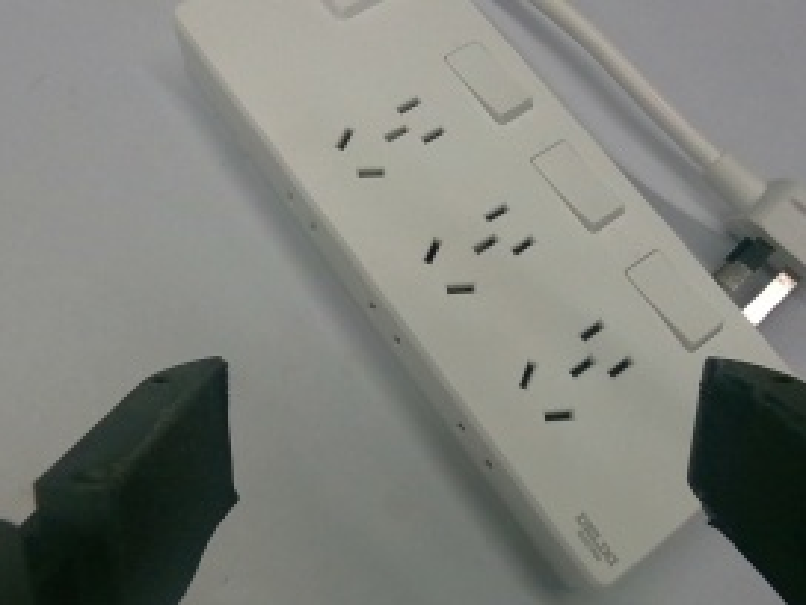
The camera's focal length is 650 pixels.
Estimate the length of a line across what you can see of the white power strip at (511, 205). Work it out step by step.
Actual size ≈ 8.8 cm
Edge pixels: (368, 316), (593, 142)
Apparent size = √((593 − 368)² + (316 − 142)²) = 284 px
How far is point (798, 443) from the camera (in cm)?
7.6
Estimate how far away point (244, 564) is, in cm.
18.0
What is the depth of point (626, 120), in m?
0.23
